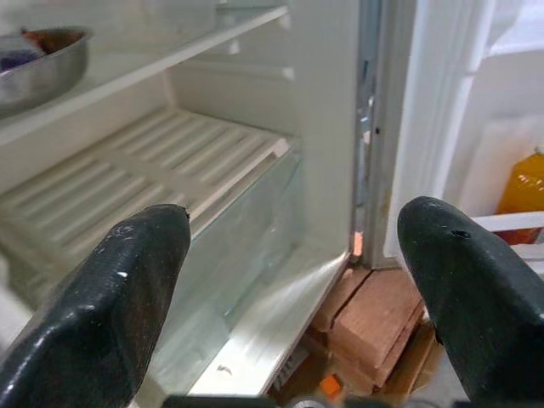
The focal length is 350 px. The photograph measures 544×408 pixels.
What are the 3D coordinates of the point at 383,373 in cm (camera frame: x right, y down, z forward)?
(18.3, 28.4, 57.5)

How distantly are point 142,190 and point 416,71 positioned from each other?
0.33 meters

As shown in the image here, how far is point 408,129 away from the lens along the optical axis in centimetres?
41.3

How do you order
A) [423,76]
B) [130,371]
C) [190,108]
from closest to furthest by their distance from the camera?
1. [130,371]
2. [423,76]
3. [190,108]

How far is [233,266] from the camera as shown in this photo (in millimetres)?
475

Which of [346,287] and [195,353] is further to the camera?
[346,287]

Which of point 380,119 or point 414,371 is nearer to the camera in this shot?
point 380,119

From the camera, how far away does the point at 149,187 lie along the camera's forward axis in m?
0.41

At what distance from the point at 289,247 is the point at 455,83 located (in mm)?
374

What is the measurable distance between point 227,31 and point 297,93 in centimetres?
14.6

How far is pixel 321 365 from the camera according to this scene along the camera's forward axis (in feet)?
2.27

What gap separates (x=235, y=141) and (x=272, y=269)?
229 mm

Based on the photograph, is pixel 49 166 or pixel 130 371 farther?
pixel 49 166

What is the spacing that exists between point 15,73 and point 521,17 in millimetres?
394

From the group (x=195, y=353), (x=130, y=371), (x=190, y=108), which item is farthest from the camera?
(x=190, y=108)

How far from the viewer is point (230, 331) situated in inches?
20.46

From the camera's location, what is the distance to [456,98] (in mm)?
323

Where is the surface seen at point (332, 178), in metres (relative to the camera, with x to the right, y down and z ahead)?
(0.089, -0.037, 0.526)

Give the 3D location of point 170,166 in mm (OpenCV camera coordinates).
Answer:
(-129, -46, 436)

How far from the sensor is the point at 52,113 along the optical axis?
0.780 ft

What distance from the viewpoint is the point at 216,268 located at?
43.9 centimetres

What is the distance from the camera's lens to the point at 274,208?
1.689ft

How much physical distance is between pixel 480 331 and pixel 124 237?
74 mm
